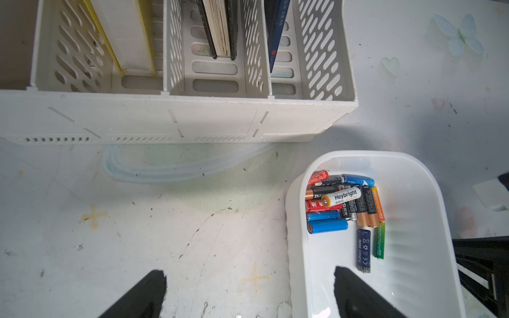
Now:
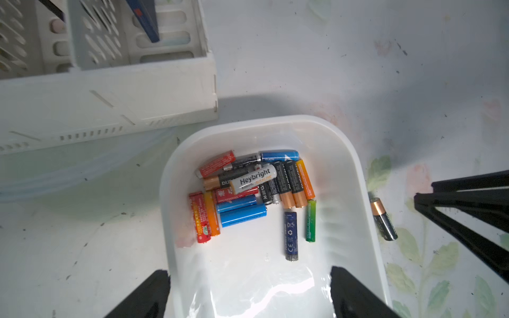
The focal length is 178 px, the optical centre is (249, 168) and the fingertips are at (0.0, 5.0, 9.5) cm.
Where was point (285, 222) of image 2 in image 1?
[360, 238]
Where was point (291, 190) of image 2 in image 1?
[367, 211]
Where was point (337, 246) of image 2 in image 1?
[406, 266]
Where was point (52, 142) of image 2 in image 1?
[187, 140]
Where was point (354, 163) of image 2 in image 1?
[437, 197]
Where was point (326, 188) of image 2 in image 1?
[398, 214]
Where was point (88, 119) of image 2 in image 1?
[234, 128]
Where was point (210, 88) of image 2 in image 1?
[333, 120]
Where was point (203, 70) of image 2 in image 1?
[345, 109]
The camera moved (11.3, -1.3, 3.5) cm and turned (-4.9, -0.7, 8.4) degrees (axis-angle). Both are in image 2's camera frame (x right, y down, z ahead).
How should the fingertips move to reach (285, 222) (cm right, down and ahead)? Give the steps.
In image 1: (360, 238)
Lens distortion: small
Corrected for the turn = (360, 238) rotated by (4.9, 0.7, -8.4) degrees = (368, 205)
Disparity in x = 368 - 285 = 83 px
Pixels from centre = 368 - 249 = 119 px
Depth = (focal length · move right - pixels from centre · move ahead) / disparity = (178 · 11.3 - 119 · 3.5) / 83 = (2011.4 - 416.5) / 83 = 1594.9 / 83 = 19.2 cm
Right of the camera ≈ 3.9 cm
Down from the camera ≈ 5.5 cm
From the fingertips = (right, down, depth) - fingertips = (3.9, 5.5, 19.2) - (0.0, 5.0, 9.5) = (3.9, 0.5, 9.7) cm
Between the fingers? no
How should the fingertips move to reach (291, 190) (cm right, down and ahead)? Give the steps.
In image 1: (367, 211)
Lens distortion: small
Corrected for the turn = (367, 211) rotated by (4.9, 0.7, -8.4) degrees = (373, 178)
Disparity in x = 373 - 291 = 82 px
Pixels from centre = 373 - 249 = 124 px
Depth = (focal length · move right - pixels from centre · move ahead) / disparity = (178 · 11.3 - 124 · 3.5) / 82 = (2011.4 - 434) / 82 = 1577.4 / 82 = 19.2 cm
Right of the camera = (x - centre x) · depth / focal length = (291 - 249) · 19.2 / 178 = 4.5 cm
Down from the camera = (y - centre y) · depth / focal length = (190 - 168) · 19.2 / 178 = 2.4 cm
From the fingertips = (right, down, depth) - fingertips = (4.5, 2.4, 19.2) - (0.0, 5.0, 9.5) = (4.5, -2.6, 9.7) cm
Between the fingers? no
